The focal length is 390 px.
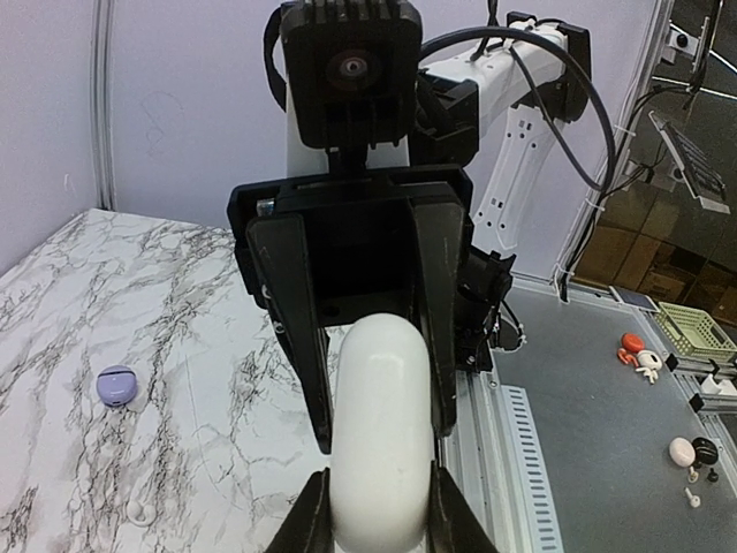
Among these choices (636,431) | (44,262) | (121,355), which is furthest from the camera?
(44,262)

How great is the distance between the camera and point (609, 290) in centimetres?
82.0

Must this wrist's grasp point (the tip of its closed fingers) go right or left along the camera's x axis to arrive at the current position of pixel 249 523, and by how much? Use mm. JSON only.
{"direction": "left", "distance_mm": 113}

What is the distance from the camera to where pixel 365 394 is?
0.089m

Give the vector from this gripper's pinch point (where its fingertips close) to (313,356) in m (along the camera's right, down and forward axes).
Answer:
(-0.019, -0.032, 0.021)

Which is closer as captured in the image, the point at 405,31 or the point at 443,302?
the point at 405,31

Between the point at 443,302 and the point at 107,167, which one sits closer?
the point at 443,302

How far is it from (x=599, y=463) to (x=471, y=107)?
44.6cm

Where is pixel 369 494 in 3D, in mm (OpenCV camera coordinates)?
(-1, 44, 74)

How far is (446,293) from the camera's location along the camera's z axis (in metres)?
0.127

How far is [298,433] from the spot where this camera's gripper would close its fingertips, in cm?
31.9

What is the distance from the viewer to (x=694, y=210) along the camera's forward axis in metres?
2.240

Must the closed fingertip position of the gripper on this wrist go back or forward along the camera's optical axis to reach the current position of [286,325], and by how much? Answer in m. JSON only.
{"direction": "forward", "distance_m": 0.026}

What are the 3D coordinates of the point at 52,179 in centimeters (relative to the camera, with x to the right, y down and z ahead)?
(-61.4, -20.0, 54.4)

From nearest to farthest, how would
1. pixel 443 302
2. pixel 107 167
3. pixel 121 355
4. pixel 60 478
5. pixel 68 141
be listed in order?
pixel 443 302 < pixel 60 478 < pixel 121 355 < pixel 68 141 < pixel 107 167

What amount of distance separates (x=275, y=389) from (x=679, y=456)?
0.571m

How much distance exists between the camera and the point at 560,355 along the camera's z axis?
582 millimetres

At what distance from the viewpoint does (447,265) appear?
0.428 feet

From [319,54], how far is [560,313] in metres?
0.707

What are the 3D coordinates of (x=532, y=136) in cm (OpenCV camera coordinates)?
(18.7, -17.6, 41.6)

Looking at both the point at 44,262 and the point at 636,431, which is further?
the point at 44,262

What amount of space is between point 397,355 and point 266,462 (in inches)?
12.48

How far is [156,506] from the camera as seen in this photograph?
0.905ft

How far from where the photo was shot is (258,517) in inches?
11.68

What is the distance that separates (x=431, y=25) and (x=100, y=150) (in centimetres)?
70.6

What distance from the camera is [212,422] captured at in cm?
36.8

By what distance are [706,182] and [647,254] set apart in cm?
241.4
